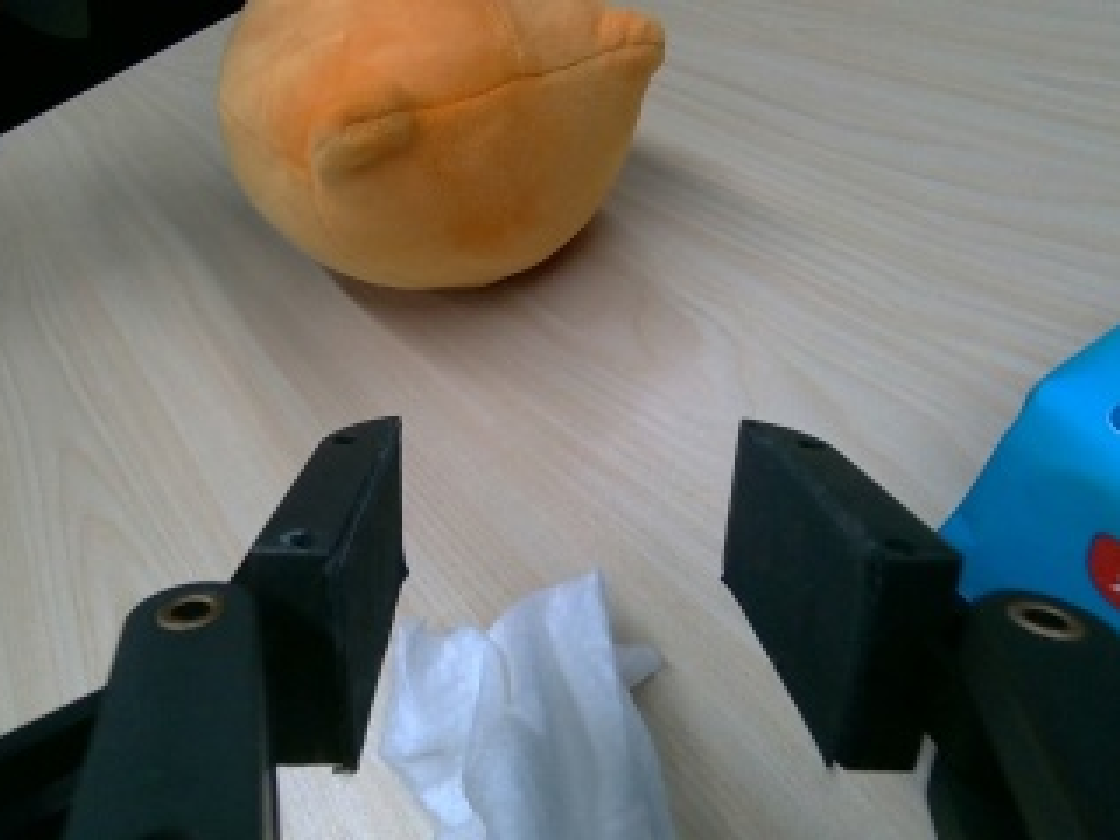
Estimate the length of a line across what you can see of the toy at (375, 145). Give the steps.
Real span ~ 12.1 cm
Edge pixels: (229, 145), (628, 145)
Apparent span = 628 - 229 = 399 px
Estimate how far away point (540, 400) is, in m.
0.23
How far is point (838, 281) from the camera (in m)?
0.23
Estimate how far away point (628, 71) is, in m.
0.21
